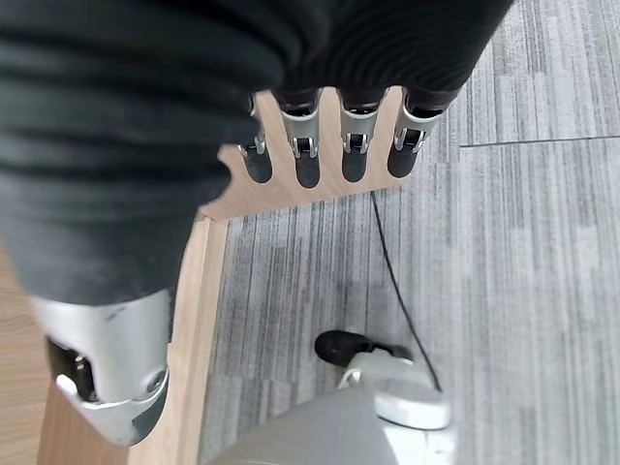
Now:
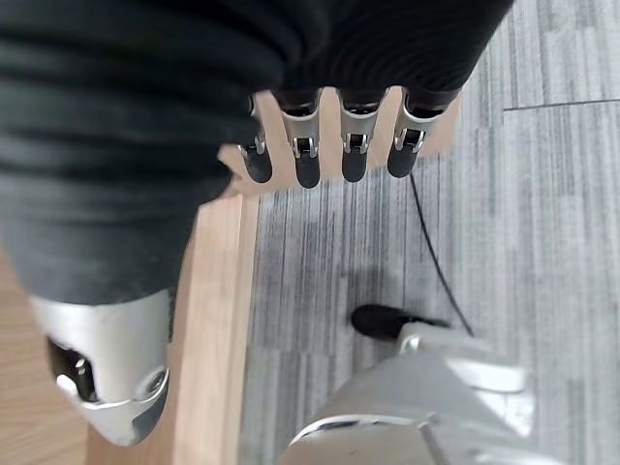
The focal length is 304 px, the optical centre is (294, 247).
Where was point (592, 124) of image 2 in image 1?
[540, 162]
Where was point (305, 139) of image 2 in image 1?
on the gripper
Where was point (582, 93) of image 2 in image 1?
[532, 133]
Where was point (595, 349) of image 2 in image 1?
[545, 377]
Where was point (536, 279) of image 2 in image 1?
[489, 307]
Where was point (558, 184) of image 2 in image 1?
[509, 217]
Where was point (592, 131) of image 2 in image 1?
[540, 168]
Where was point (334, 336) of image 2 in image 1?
[297, 363]
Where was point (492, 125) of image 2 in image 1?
[449, 160]
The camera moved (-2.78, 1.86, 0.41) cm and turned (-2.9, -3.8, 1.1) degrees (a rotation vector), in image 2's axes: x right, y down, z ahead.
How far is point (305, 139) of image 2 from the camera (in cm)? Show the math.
In image 1: it moves with the camera, so can't triangulate
Depth by eye ≈ 14.7 cm
